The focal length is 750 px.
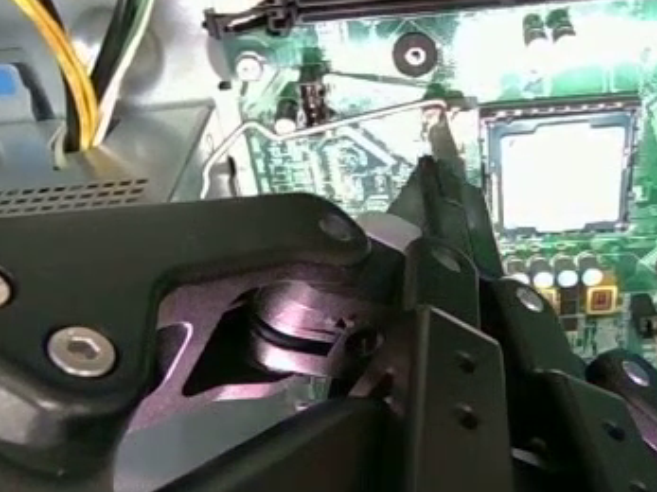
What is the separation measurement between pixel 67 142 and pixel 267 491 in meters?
0.154

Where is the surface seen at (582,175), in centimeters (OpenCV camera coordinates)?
(7.0, -2.0, 20.3)

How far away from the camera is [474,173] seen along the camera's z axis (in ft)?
0.694

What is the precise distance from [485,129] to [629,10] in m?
0.046

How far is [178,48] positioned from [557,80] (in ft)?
0.337

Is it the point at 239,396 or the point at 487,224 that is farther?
the point at 487,224

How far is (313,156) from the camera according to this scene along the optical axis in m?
0.216

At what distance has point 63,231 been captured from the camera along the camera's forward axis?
0.088 m

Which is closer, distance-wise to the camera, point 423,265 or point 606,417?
point 606,417

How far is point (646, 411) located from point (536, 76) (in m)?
0.109

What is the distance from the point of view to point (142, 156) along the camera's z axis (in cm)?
19.7

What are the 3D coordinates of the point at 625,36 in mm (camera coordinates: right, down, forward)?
(75, -53, 185)

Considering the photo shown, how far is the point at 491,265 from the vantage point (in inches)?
5.33

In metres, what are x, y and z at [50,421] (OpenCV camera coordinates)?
(-0.025, 0.016, 0.069)

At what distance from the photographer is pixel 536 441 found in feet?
0.322

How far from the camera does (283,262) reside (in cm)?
10.3

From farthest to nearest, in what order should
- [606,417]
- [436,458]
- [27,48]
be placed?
[27,48], [606,417], [436,458]

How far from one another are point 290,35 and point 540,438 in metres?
0.131

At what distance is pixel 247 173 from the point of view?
23.1cm

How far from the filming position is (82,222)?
0.091 metres

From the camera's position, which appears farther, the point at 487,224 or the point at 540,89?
the point at 540,89

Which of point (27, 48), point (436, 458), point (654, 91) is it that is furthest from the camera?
point (27, 48)

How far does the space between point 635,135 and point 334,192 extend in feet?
0.282
